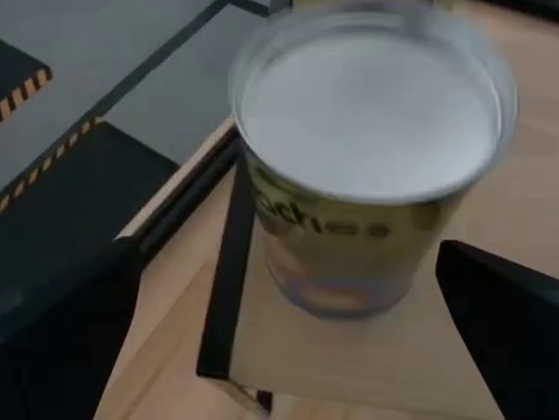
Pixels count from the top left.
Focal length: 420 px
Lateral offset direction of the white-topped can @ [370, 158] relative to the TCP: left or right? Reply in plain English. The lateral correction needed for the white-topped can @ [370, 158] is to the right.
